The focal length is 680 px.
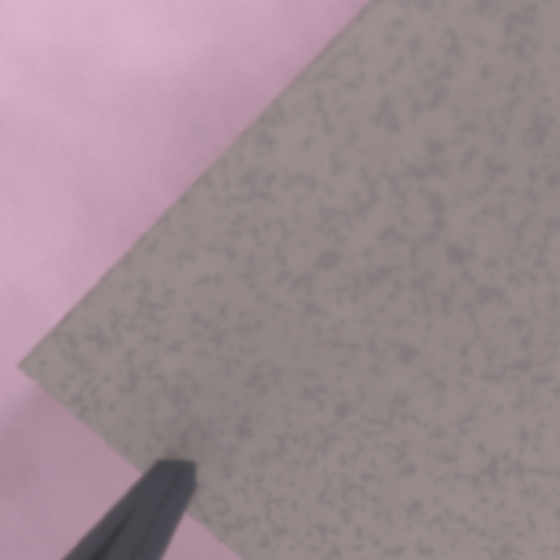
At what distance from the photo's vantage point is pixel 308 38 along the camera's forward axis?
0.116 metres

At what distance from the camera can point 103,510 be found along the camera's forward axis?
0.496ft

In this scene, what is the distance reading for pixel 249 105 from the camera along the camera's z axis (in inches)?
4.76

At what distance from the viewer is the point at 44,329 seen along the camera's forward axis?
14.1cm
